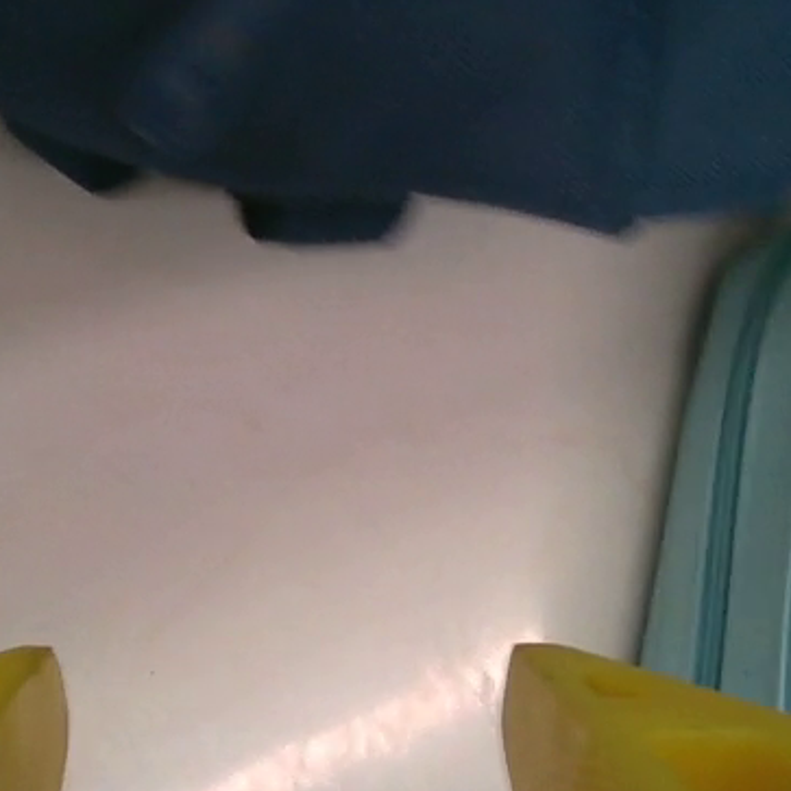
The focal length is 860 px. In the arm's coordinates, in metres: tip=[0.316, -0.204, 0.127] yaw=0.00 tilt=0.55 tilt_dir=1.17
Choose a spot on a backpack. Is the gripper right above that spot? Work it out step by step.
Backpack: pixel (90, 9)
Spot straight below the gripper: (177, 539)
Offset right in the picture: about -0.020 m
Offset up in the picture: about 0.091 m
Picture right, in the arm's axes = (cos(yaw), sin(yaw)) = (cos(0.00), sin(0.00)) = (1.000, 0.000)
Picture up, in the arm's axes = (-sin(yaw), cos(yaw)) = (0.000, 1.000)
Move = offset right * picture right + offset up * picture up = -0.020 * (1.000, 0.000) + 0.091 * (0.000, 1.000) = (-0.020, 0.091) m
Target = tip + move = (0.316, -0.204) + (-0.020, 0.091) = (0.296, -0.113) m
Length of the move = sqrt((-0.020)^2 + 0.091^2) = 0.093 m
Lined up (within 0.02 m)? 0.093 >= 0.02, so no
